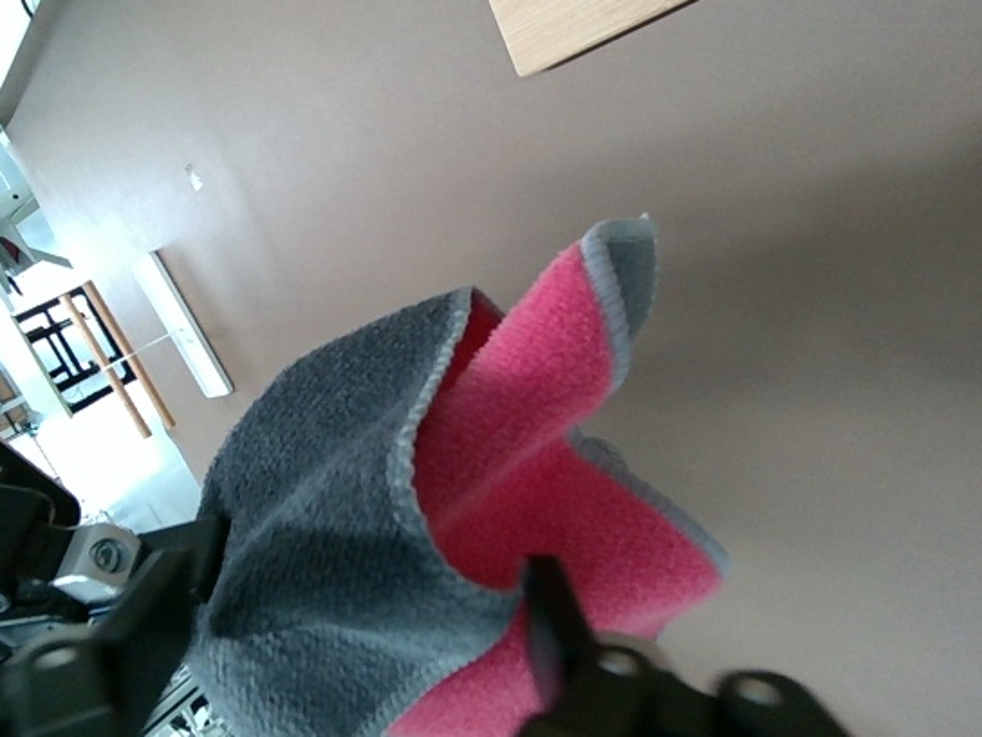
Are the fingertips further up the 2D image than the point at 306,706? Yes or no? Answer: yes
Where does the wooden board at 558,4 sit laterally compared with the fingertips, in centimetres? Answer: right by 9.4 cm
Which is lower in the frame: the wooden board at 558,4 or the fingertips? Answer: the fingertips
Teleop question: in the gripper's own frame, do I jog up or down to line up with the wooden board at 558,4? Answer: up
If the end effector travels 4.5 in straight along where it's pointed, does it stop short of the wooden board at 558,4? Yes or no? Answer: yes
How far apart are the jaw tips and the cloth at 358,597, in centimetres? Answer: ~1.7 cm
